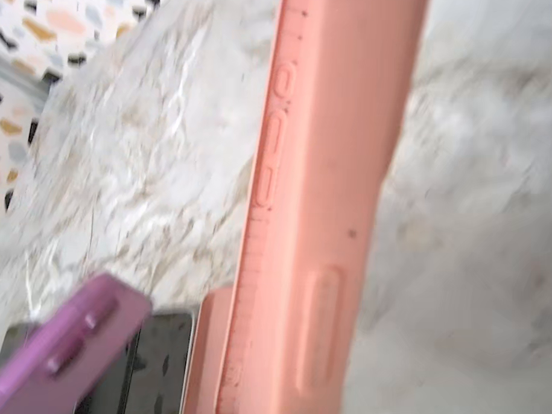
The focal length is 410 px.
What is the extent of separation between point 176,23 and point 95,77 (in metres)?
0.213

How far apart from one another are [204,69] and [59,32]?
43.8cm

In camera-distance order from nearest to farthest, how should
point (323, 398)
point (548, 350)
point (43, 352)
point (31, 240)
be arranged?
point (323, 398) → point (43, 352) → point (548, 350) → point (31, 240)

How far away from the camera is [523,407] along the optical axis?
0.552 ft

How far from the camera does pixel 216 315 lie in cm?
30.6

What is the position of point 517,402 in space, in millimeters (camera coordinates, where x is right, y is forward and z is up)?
(106, 170, -80)

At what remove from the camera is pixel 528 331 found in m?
0.177

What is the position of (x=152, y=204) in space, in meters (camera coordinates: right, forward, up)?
(-0.127, 0.427, 0.001)

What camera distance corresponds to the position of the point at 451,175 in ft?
0.748

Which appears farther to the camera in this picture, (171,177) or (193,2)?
(193,2)

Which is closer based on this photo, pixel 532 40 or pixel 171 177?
pixel 532 40

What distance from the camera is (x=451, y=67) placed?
255 mm

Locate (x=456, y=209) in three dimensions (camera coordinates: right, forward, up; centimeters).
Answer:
(9.9, 21.9, -0.2)

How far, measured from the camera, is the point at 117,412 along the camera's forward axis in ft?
1.094

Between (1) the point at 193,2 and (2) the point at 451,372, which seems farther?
(1) the point at 193,2

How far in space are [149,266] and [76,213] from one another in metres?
0.213

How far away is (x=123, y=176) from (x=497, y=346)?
43.2 cm

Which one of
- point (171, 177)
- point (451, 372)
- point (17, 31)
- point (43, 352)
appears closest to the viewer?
point (43, 352)

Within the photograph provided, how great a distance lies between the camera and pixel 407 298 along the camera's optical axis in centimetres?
21.9

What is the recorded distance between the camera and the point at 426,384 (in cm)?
19.6

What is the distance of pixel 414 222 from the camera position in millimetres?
233

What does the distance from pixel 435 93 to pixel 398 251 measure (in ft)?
0.324

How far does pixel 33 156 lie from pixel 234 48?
0.514 metres
